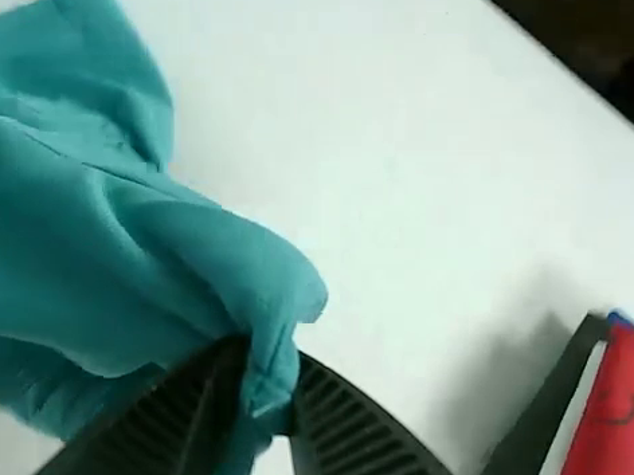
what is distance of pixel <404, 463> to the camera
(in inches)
Around 3.7 inches
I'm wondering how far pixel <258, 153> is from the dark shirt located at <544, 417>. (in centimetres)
Around 21.0 centimetres
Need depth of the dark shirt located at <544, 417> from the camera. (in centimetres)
Around 31.7 centimetres
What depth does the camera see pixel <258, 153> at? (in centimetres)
Around 34.9 centimetres
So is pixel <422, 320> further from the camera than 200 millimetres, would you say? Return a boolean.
True
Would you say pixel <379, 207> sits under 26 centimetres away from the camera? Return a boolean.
False
